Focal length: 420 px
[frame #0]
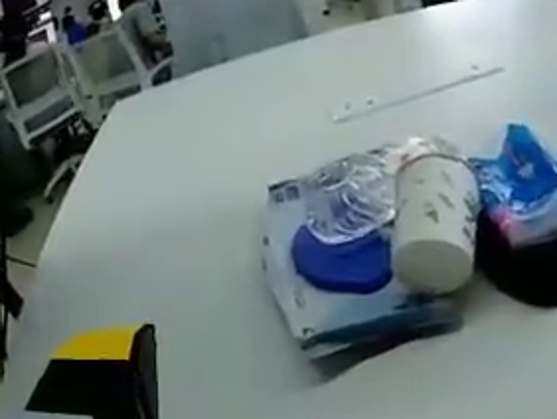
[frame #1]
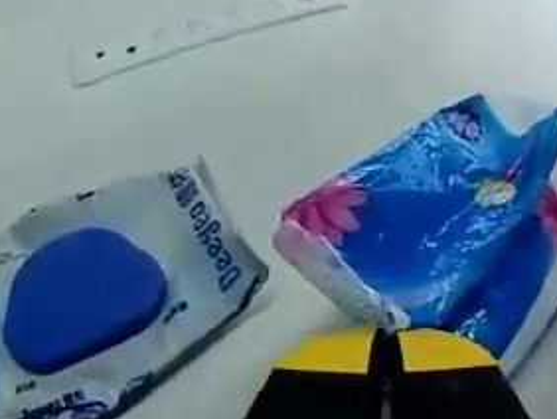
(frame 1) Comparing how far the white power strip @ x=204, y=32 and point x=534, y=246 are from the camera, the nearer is point x=534, y=246.
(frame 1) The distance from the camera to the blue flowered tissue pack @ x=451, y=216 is 0.149 m.
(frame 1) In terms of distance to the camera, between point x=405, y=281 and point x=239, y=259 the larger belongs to point x=239, y=259.
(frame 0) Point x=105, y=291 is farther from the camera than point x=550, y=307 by 0.164 m.
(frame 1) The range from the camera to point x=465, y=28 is 0.391 m.
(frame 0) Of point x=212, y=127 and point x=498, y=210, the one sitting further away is point x=212, y=127.
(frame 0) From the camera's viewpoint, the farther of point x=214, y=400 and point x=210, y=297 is point x=210, y=297.
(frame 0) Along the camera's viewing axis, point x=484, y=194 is 0.292 m out.
